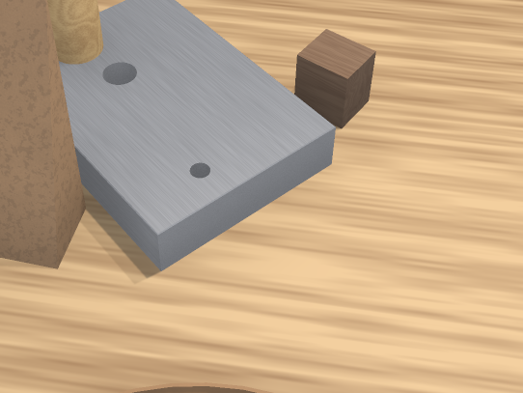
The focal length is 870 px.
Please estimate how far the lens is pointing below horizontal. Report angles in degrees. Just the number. 49
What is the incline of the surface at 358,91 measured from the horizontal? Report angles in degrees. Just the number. 90
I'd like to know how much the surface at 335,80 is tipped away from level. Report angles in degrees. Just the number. 90
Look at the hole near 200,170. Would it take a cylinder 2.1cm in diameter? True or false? false
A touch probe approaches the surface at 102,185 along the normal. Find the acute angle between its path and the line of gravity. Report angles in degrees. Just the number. 90
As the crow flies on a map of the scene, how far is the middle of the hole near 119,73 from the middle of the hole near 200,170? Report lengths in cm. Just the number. 8.1
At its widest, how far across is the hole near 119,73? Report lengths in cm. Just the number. 1.8
